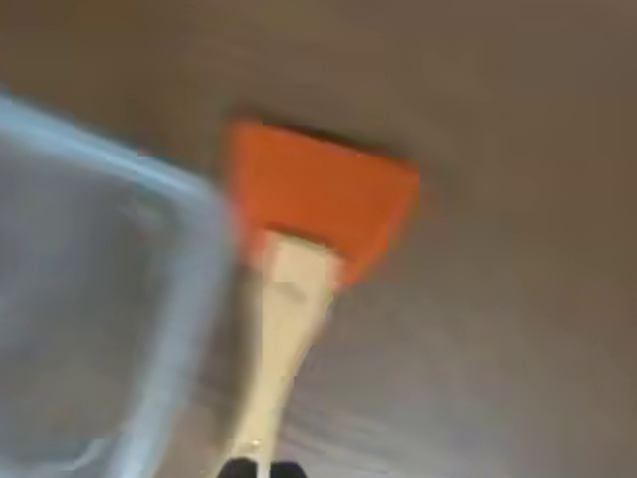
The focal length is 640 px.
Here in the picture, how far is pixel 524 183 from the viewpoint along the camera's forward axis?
0.333m

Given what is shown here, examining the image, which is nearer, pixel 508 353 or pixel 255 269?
pixel 255 269

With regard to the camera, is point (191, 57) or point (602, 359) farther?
point (602, 359)

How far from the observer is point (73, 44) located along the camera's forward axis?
0.305 m

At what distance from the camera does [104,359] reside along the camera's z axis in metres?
0.311

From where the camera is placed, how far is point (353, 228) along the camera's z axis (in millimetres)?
317

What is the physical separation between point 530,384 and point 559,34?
0.584 feet

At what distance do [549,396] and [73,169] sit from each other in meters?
0.269

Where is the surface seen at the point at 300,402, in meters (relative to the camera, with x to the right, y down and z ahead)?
(-0.010, 0.084, 0.324)

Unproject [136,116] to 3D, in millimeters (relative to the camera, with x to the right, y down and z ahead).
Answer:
(-91, -61, 310)

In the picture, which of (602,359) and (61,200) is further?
(602,359)

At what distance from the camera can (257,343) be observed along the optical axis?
0.315 meters

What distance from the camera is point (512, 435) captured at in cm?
33.7

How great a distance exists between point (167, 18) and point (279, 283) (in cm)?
14.1

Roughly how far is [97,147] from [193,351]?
0.113 meters

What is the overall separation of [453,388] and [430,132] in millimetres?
131

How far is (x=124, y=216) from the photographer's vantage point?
0.310 metres

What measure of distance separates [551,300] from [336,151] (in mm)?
134

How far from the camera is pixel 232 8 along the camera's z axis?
1.029ft

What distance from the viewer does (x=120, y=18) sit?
0.308m

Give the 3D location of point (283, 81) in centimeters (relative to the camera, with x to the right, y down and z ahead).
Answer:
(-1.8, -7.8, 31.8)
